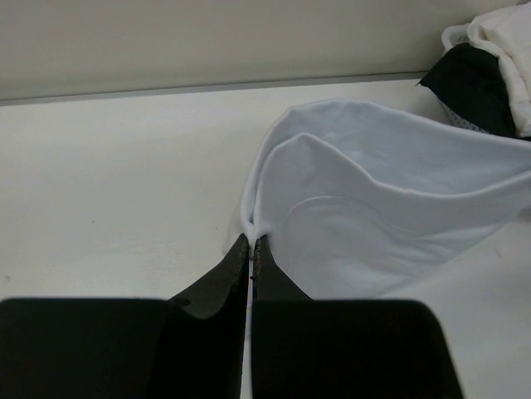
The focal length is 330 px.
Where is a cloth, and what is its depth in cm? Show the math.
Location: (465, 79)
Edge pixels: (443, 57), (512, 116)
Span in the image = √((512 − 443)² + (116 − 57)²) = 91 px
Real span ≈ 13.8 cm
Depth = focal length × real span / span in the image = 330 × 13.8 / 91 = 50.0 cm
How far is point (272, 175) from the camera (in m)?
0.196
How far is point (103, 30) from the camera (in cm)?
46.2
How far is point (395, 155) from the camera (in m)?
0.220
